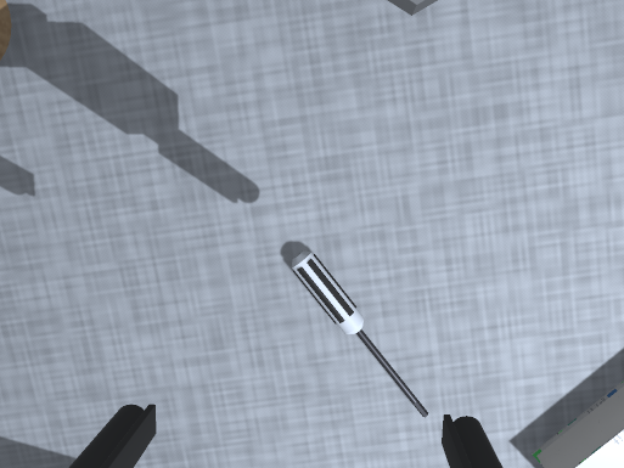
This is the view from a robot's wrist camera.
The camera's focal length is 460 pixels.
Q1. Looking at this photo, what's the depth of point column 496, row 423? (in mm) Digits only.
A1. 256

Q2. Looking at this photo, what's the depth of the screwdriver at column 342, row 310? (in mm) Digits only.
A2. 237

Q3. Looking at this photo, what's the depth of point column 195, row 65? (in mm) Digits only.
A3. 235

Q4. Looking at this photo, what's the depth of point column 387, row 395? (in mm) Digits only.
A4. 257

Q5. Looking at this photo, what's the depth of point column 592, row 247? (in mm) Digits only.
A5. 236

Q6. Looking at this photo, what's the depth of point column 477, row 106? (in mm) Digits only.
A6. 228

